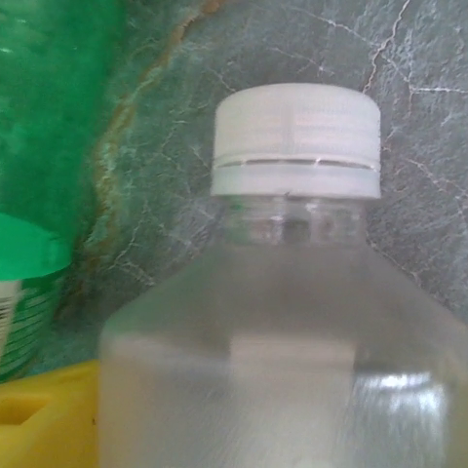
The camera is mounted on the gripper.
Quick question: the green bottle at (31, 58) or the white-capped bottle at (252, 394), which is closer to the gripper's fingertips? The white-capped bottle.
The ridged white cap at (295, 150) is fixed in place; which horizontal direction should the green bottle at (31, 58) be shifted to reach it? Right.
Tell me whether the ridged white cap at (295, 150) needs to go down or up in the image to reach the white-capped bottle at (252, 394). Down.
